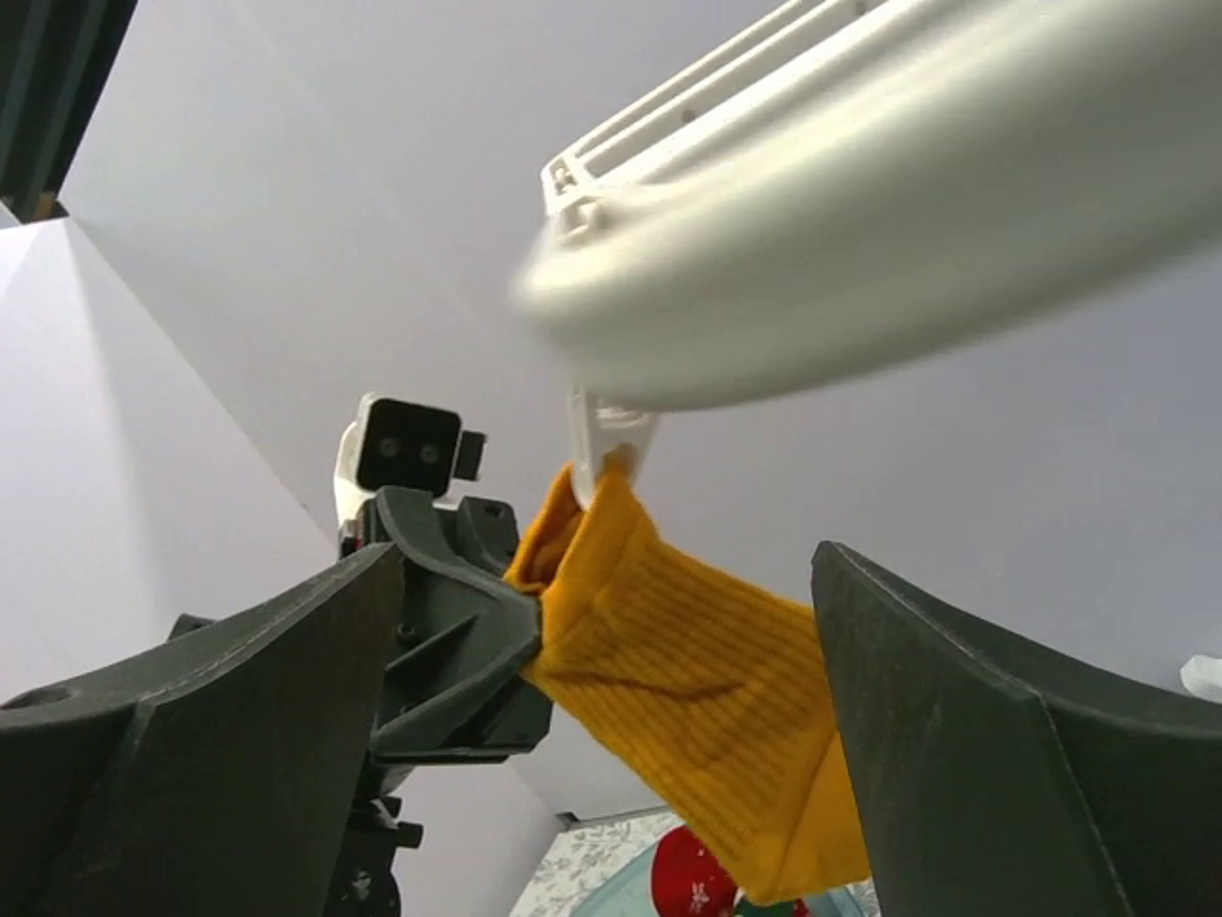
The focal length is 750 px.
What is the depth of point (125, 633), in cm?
73.5
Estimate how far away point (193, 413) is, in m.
0.881
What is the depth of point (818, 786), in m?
0.189
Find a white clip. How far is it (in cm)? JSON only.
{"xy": [600, 428], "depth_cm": 17.6}
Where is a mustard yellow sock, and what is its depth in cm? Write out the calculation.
Pixel: (684, 667)
Edges: (627, 762), (786, 602)
Span in pixels = √((786 - 627)² + (762 - 602)²) = 226 px
True span ≈ 5.9 cm
Depth = focal length × true span / span in pixels = 750 × 5.9 / 226 = 19.6 cm
